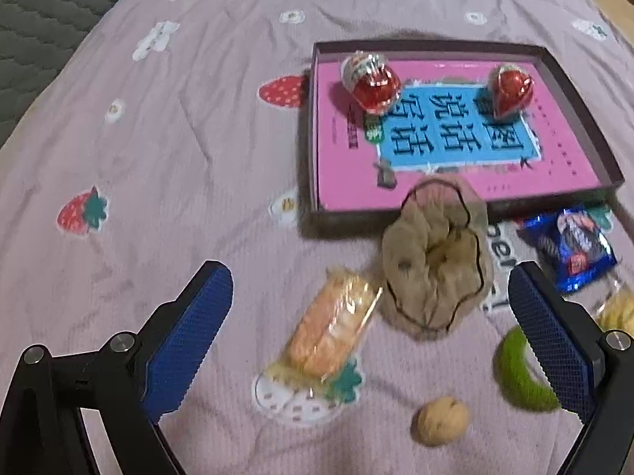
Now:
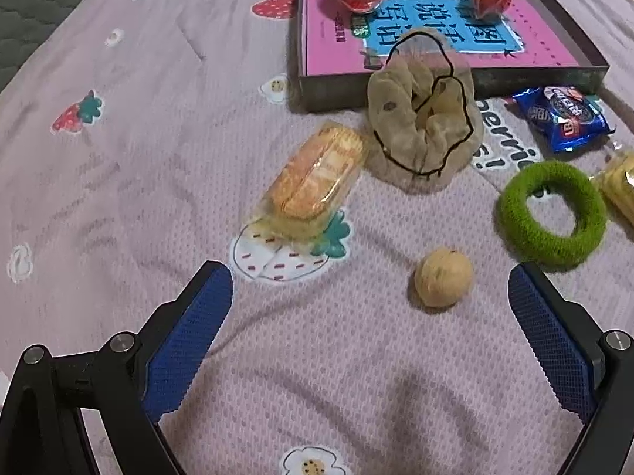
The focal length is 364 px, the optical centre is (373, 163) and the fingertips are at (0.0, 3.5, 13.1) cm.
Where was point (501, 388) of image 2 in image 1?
out of view
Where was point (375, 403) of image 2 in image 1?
out of view
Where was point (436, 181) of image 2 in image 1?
[444, 332]
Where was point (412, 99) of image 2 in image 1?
[426, 251]
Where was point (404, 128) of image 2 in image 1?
[417, 282]
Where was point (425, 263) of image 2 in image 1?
[428, 412]
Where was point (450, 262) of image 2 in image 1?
[450, 417]
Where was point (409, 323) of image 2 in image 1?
[410, 455]
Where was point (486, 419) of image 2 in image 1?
out of view
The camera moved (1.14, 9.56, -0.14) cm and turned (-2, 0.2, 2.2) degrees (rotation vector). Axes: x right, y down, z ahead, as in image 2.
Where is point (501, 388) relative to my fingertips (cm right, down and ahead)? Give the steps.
Match in image 1: out of view, so can't triangulate
Depth ~ 15.6 cm
Right of the camera ~ 6.7 cm
Down from the camera ~ 11.9 cm
From the fingertips = (right, down, depth) - fingertips = (6.7, 11.9, 15.6) - (0.0, 3.5, 13.1) = (6.7, 8.4, 2.5) cm
Is that point where the fingertips would close? no
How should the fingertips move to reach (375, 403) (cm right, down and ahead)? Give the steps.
Match in image 1: out of view, so can't triangulate
Depth ~ 15.4 cm
Right of the camera ~ 0.1 cm
Down from the camera ~ 12.1 cm
From the fingertips = (right, down, depth) - fingertips = (0.1, 12.1, 15.4) - (0.0, 3.5, 13.1) = (0.1, 8.6, 2.3) cm
Is that point where the fingertips would close? no
